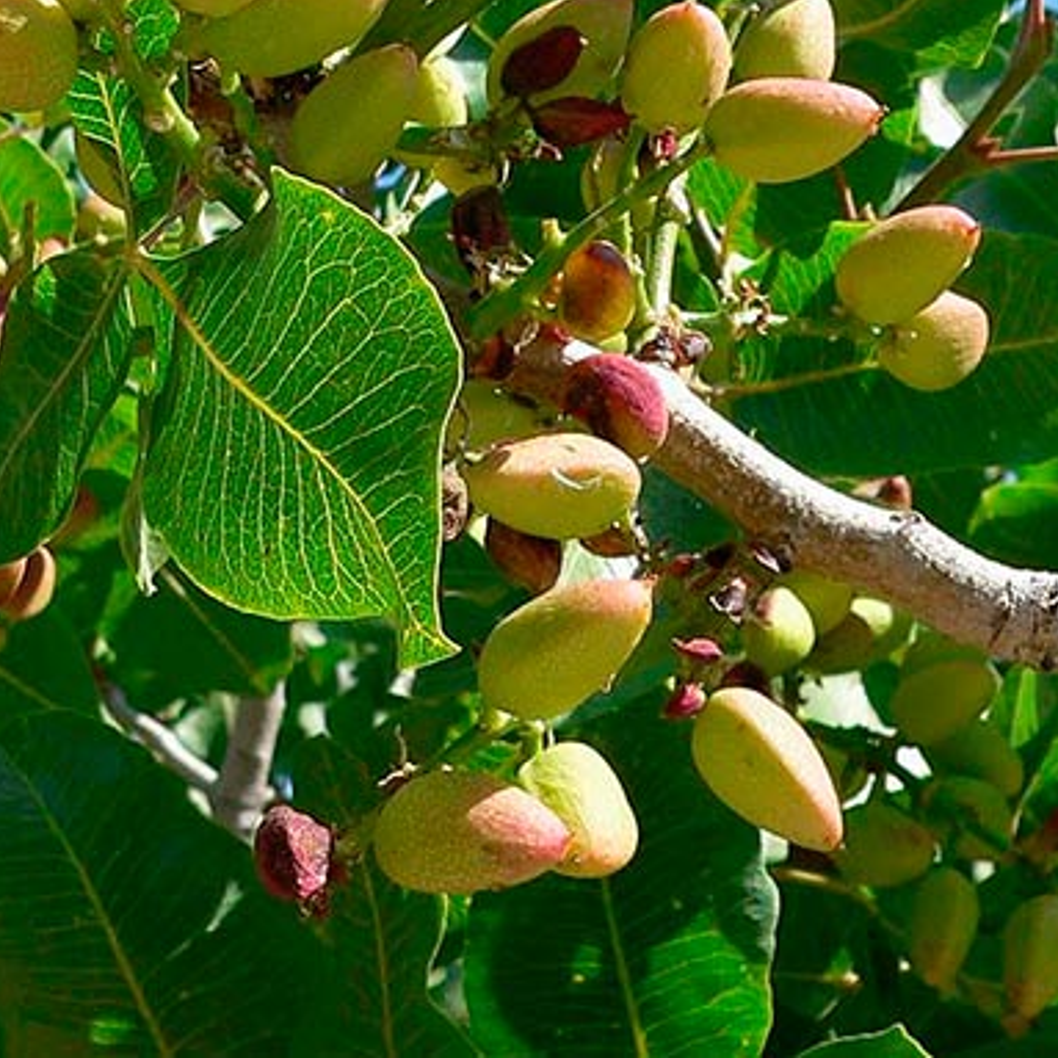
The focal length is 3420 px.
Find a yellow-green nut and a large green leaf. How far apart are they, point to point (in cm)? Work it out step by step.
Yellow-green nut: pixel (465, 832), depth ≈ 42.1 cm
Large green leaf: pixel (305, 418), depth ≈ 40.7 cm
Difference in the image plane ≈ 5.6 cm
Depth difference = 42.1 - 40.7 = 1.4 cm
Total distance = √(difference in the image plane² + depth difference²) = √(5.6² + 1.4²) = 5.8 cm
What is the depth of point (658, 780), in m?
0.533
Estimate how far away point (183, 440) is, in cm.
42.8
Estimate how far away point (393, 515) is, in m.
0.397
